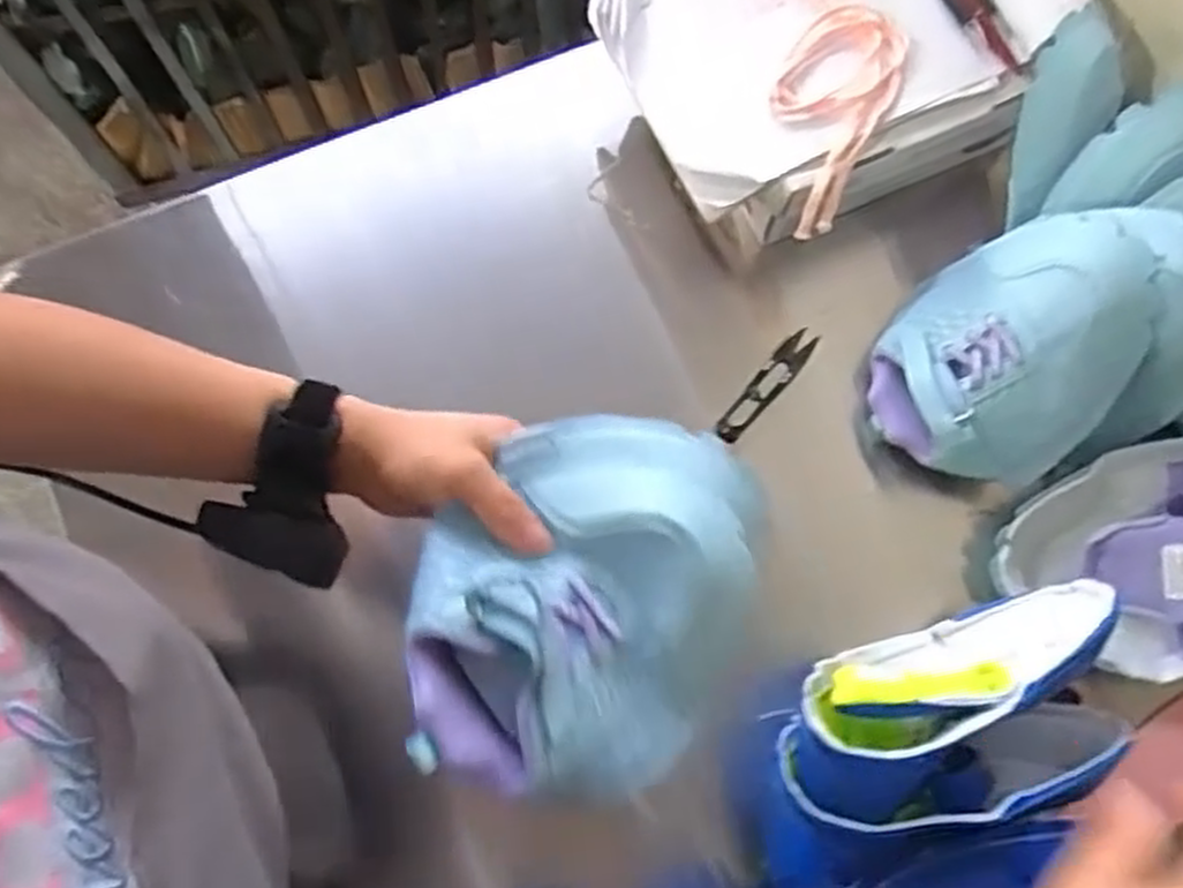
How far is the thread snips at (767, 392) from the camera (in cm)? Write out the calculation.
Edge pixels: (807, 327), (719, 438)
Real span: about 10.0 cm
Span in pixels = sqrt((807 - 719)^2 + (438 - 327)^2) = 142 px
Focal length: about 890 px
Distance from the camera = focal length * real span / span in pixels = 890 * 10.0 / 142 = 62.7 cm
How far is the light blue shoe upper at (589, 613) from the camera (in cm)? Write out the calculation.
Edge pixels: (589, 414), (589, 795)
Real span: about 18.7 cm
Span in pixels = 795 - 414 = 381 px
Distance from the camera = focal length * real span / span in pixels = 890 * 18.7 / 381 = 43.7 cm
